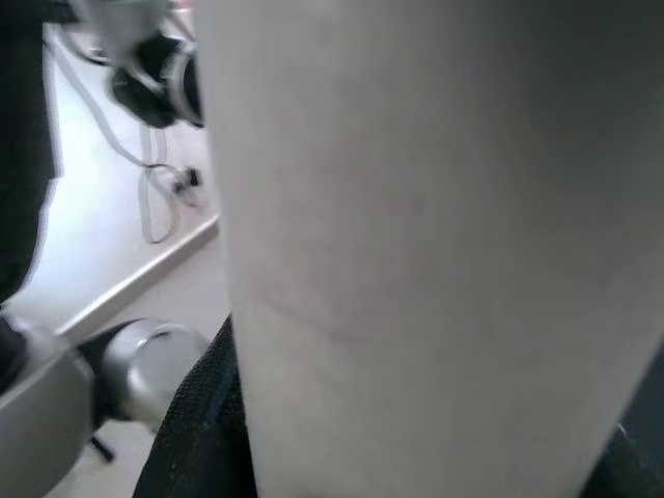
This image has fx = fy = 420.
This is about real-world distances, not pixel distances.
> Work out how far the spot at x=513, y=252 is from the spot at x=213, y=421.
My estimate is 4.8 centimetres.
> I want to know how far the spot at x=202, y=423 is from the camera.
The spot at x=202, y=423 sits about 6.1 centimetres away.
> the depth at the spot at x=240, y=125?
4.9 centimetres.
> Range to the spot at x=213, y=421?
Roughly 6.2 centimetres.
